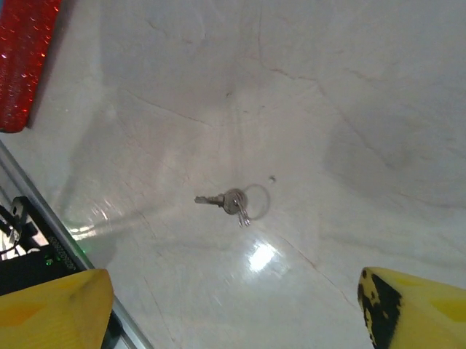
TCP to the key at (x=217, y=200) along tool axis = 9.7 cm
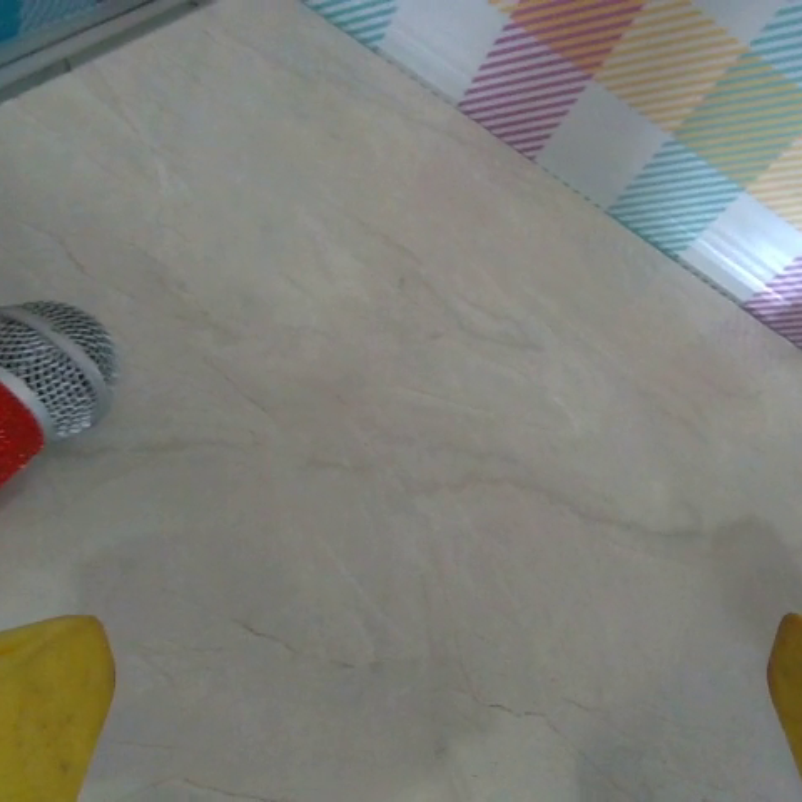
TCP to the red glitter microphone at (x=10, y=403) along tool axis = 11.9 cm
